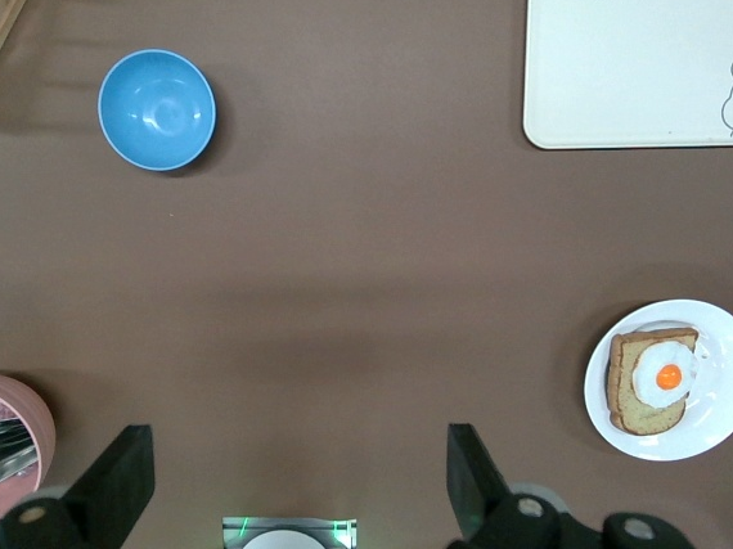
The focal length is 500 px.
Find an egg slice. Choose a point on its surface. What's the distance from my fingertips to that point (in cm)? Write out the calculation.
Where the fingertips would meet: pixel (302, 434), depth ≈ 16.4 cm
Egg slice: pixel (665, 369), depth ≈ 62.1 cm
Forward = object depth - fingertip depth = 62.1 - 16.4 = 45.7 cm
Right of the fingertips ≈ 42.8 cm
Down from the fingertips ≈ 9.3 cm
Total distance = √(forward² + right² + down²) = √(45.7² + 42.8² + 9.3²) = 63.3 cm
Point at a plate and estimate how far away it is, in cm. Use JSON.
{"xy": [710, 419], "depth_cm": 65.2}
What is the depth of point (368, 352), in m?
0.661
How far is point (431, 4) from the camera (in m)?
0.587
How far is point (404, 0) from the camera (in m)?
0.586
